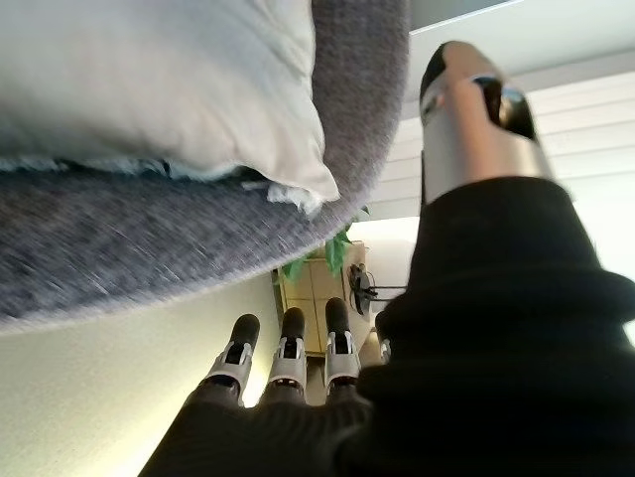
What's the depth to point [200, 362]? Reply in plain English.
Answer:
Approximately 1.095 m.
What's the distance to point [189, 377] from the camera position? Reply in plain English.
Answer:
Its depth is about 1.046 m.
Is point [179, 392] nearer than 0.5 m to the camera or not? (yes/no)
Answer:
No.
